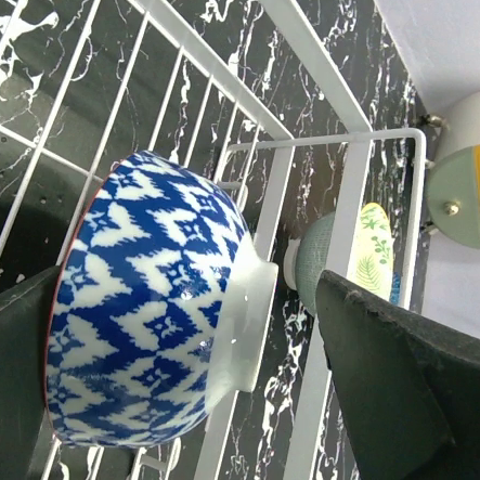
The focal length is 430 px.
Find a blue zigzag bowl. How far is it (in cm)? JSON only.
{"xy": [157, 328], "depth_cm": 11.1}
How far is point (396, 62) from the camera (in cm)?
63.3
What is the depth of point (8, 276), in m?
0.201
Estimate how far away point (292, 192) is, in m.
0.406
